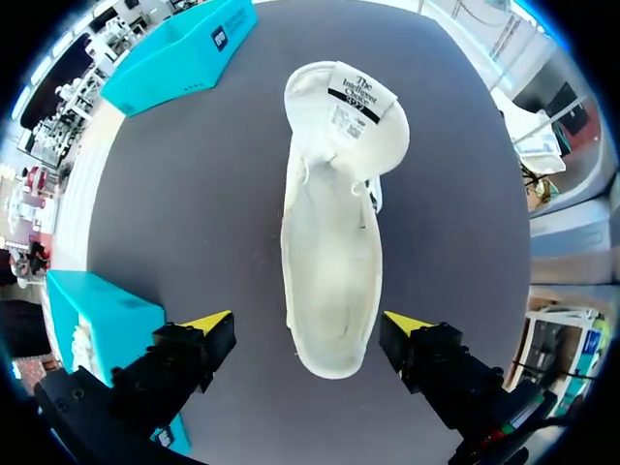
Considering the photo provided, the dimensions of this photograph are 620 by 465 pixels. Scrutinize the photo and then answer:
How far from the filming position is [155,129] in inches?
11.58

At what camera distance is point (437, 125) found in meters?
0.253

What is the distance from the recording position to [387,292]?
23.0cm

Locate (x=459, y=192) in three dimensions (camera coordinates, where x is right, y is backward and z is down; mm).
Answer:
(225, -238, -67)

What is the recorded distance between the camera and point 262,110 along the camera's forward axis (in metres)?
0.275

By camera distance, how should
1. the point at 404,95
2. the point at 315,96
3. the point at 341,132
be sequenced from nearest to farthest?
the point at 315,96, the point at 341,132, the point at 404,95

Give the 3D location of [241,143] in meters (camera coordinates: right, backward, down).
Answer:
(-0.097, -0.269, -0.138)

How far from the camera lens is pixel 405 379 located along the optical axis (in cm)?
6.4

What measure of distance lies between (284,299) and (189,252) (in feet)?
0.489

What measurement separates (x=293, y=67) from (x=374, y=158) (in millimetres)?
323

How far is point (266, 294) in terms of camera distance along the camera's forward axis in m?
0.240

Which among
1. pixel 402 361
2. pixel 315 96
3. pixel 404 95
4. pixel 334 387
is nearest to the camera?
pixel 402 361

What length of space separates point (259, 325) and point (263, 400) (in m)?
0.124

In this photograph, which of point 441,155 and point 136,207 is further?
point 136,207

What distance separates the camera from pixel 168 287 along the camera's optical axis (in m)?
0.250

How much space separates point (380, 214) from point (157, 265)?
0.333m

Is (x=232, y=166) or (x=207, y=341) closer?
(x=207, y=341)

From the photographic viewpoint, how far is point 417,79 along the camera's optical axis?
0.880 feet

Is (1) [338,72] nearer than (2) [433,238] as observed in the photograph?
Yes

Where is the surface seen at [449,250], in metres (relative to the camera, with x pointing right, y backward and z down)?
(0.193, -0.230, 0.018)

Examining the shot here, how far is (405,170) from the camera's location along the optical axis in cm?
24.7

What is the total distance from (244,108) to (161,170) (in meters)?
0.180

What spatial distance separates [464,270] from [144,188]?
21.02 inches
